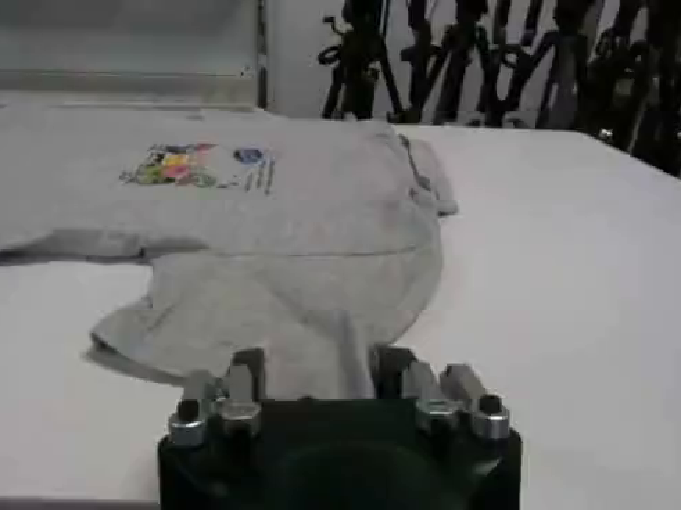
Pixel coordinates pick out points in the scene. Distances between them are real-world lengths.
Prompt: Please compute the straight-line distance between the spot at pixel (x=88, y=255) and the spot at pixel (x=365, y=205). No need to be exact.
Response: About 21 centimeters

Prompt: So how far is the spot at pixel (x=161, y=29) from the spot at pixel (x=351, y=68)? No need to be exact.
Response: About 59 centimeters

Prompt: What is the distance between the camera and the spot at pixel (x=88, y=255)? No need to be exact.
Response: About 31 centimeters

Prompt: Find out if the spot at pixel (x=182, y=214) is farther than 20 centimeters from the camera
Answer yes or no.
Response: Yes

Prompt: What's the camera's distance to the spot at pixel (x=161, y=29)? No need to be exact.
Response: About 125 centimeters

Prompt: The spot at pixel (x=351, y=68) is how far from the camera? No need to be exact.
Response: About 106 centimeters

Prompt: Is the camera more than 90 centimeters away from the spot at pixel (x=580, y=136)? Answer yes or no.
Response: No

